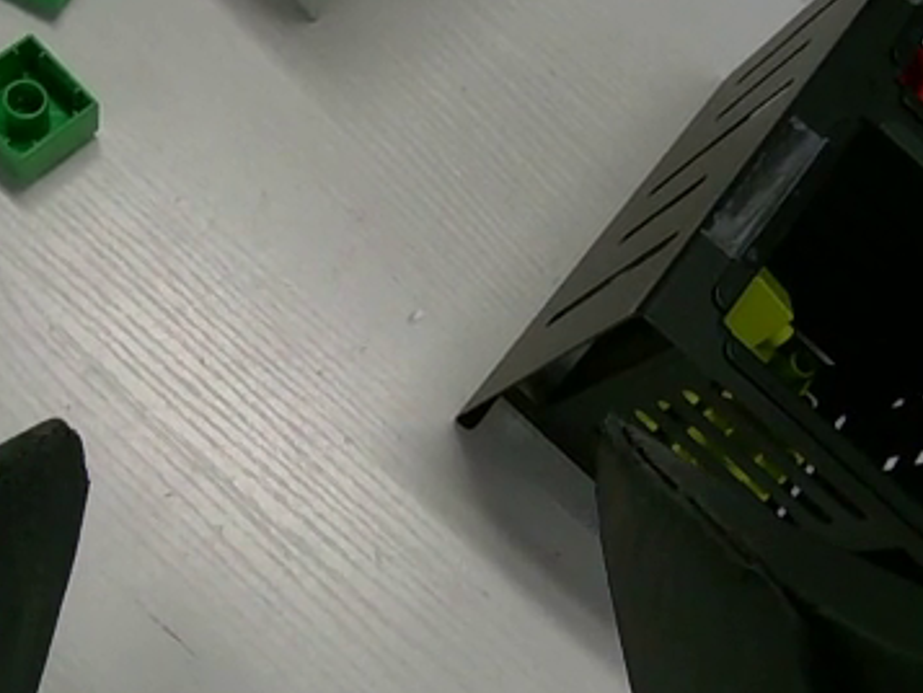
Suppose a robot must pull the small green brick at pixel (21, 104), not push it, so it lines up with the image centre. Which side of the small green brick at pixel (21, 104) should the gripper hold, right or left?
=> Right
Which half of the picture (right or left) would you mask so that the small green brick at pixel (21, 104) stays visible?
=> Right
